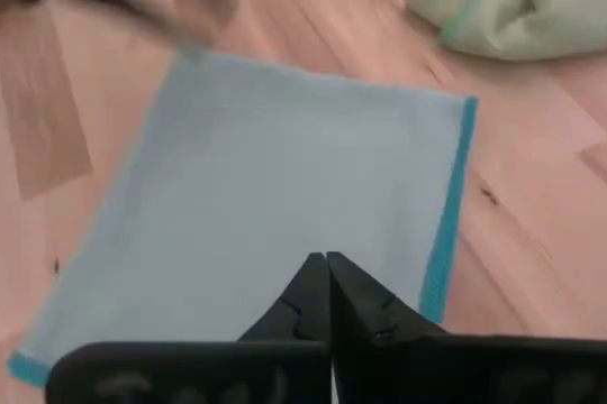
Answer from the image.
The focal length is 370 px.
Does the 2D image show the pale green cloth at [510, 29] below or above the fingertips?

In the 2D image, the pale green cloth at [510, 29] is above the fingertips.

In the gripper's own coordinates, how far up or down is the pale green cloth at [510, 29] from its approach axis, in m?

You'd move 0.075 m up.

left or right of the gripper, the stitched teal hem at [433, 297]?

Right!

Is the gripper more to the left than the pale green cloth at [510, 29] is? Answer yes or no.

yes

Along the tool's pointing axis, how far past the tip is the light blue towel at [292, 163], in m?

Approximately 0.103 m.

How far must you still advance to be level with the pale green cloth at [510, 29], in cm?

11.8 cm more.

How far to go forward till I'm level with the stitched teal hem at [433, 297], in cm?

Around 4.8 cm to go.

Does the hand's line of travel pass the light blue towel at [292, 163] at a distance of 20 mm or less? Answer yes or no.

yes

